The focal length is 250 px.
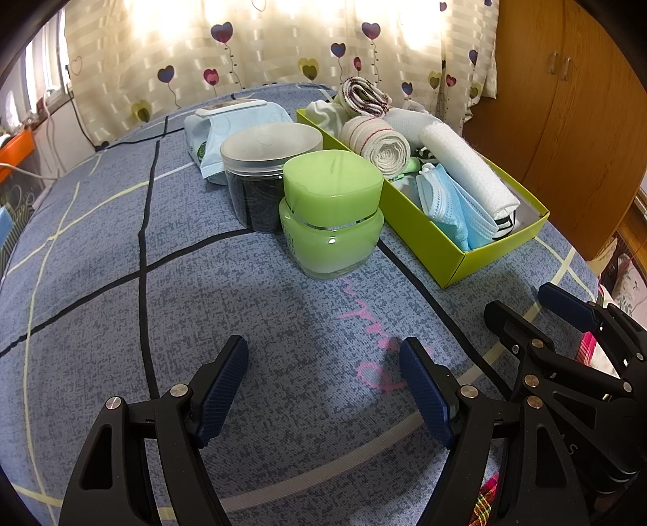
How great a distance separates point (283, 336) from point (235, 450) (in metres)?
0.063

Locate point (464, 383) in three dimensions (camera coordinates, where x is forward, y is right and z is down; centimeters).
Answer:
(10.6, 7.4, 5.7)

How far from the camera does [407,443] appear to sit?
0.293 feet

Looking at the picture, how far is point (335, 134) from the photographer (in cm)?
23.2

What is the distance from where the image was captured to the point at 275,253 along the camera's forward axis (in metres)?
0.159

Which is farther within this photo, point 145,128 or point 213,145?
point 145,128

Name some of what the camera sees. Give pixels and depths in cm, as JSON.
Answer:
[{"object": "grey lid", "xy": [263, 170], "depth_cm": 13.0}, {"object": "beige rolled bandage", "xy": [380, 144], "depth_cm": 16.9}, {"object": "green jar", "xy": [332, 215], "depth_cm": 11.0}, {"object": "folded striped cloth", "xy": [364, 95], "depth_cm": 19.6}, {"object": "lime-green box", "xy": [449, 253], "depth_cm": 12.7}, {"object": "white rolled towel", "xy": [465, 166], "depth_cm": 15.9}]

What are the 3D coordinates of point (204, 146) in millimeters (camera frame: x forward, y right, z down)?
(195, -112, -122)

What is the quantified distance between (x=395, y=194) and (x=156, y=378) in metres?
0.181

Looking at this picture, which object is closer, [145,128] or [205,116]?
[205,116]

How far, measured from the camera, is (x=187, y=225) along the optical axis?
17.5 centimetres

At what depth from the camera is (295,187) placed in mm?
108

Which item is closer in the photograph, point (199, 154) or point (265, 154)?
point (265, 154)

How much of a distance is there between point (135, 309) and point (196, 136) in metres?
0.177

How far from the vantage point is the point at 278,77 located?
0.497m

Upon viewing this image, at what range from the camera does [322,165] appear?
0.386ft

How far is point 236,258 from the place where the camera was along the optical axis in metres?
0.154

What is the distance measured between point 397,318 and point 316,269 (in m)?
0.052
